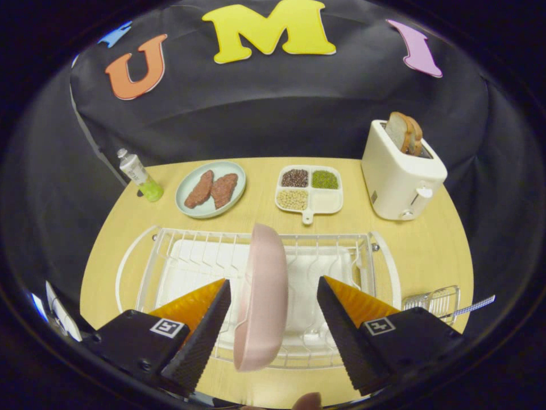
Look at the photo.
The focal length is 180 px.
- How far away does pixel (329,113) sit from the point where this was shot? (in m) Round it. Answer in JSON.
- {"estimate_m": 0.48}
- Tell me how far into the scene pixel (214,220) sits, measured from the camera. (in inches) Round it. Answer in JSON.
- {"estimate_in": 17}
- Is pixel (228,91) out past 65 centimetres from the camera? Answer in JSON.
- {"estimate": false}
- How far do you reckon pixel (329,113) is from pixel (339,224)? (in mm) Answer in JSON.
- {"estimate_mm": 387}
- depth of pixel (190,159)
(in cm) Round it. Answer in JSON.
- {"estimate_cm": 68}
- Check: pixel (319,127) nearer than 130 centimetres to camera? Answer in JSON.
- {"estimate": true}
